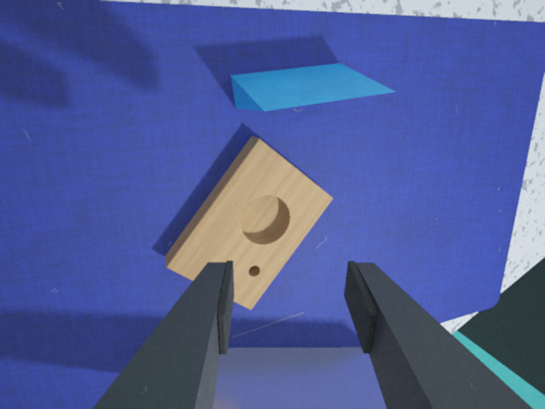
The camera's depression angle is 64 deg.
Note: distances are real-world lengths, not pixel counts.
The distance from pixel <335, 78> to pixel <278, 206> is 93 millimeters.
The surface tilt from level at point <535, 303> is 90 deg.
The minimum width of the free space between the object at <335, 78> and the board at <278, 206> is 19 millimeters.
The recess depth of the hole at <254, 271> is 11 millimeters.
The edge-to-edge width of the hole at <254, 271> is 9 millimeters.
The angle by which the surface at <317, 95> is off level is 71 deg.
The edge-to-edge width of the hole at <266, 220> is 36 millimeters.
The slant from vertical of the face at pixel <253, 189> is 90 deg.
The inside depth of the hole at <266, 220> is 12 millimeters.
